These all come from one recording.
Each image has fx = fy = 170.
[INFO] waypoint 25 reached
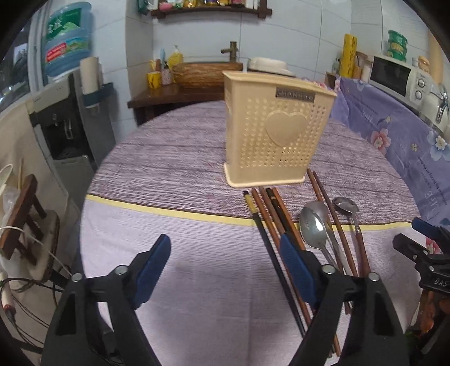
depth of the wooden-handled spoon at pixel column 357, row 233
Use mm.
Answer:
About 181 millimeters from the camera.
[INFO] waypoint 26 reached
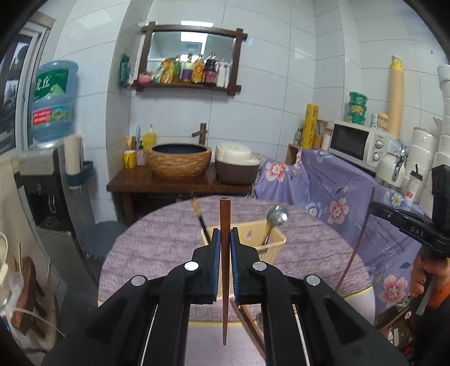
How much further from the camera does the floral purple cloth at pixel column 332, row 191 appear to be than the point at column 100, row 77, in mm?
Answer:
Roughly 336 millimeters.
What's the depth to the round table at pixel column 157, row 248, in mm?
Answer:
I'd say 431 millimeters.
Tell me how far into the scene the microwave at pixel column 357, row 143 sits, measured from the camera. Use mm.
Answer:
About 793 millimeters.
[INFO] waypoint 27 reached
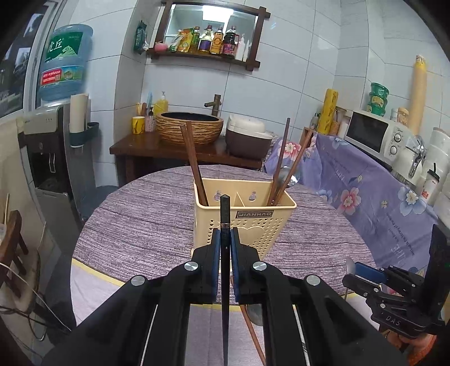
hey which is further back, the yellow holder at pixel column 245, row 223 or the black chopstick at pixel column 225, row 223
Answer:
Probably the yellow holder.
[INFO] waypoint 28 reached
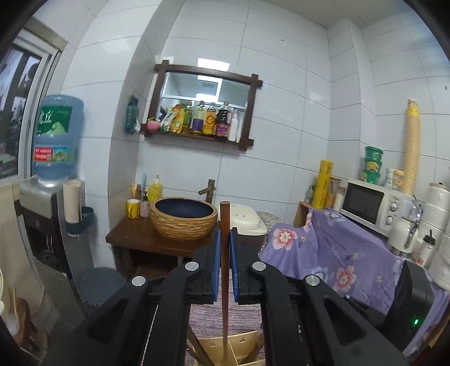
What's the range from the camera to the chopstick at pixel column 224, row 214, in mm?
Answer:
Roughly 119 millimeters.
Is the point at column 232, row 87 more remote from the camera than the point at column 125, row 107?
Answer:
Yes
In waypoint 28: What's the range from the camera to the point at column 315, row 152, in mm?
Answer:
That's 1277 millimeters.
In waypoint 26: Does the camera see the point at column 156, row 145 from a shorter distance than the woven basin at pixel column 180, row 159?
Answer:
No
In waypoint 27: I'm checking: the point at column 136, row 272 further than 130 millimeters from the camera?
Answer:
Yes
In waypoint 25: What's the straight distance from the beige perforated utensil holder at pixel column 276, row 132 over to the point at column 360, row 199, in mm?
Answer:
They're about 211 millimeters apart.
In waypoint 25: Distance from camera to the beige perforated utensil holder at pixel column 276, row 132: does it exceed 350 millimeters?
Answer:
No
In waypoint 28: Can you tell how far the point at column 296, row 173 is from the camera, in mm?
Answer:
Depth: 1287 millimeters.
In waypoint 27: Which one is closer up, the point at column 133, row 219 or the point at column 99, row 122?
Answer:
the point at column 133, row 219
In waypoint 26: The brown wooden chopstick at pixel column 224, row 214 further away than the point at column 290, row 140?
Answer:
No
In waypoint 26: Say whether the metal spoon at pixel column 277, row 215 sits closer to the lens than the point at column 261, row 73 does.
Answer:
Yes
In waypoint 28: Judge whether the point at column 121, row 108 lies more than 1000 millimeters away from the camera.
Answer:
No
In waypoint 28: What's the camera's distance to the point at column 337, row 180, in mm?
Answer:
1068 millimeters, roughly.
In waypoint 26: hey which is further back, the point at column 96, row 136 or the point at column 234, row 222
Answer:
My answer is the point at column 96, row 136.
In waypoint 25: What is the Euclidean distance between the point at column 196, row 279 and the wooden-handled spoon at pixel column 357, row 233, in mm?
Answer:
About 215 millimeters.
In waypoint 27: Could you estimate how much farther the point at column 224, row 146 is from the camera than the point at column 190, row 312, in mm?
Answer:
742 millimeters behind.
